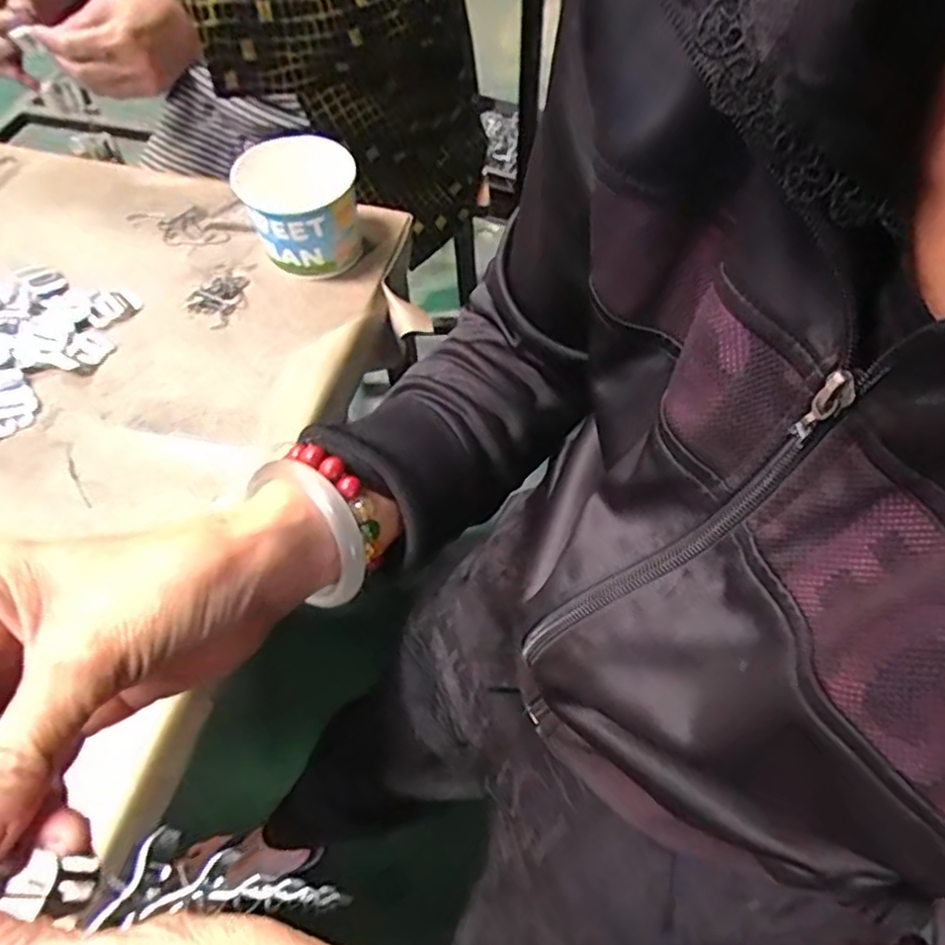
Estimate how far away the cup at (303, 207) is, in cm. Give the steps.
Edges: (300, 135), (301, 277)
True size ~ 11.4 cm
Apparent size = sqrt((301 - 300)**2 + (277 - 135)**2) = 142 px
Focal length ~ 660 px
Depth = focal length * true size / apparent size = 660 * 11.4 / 142 = 53.0 cm
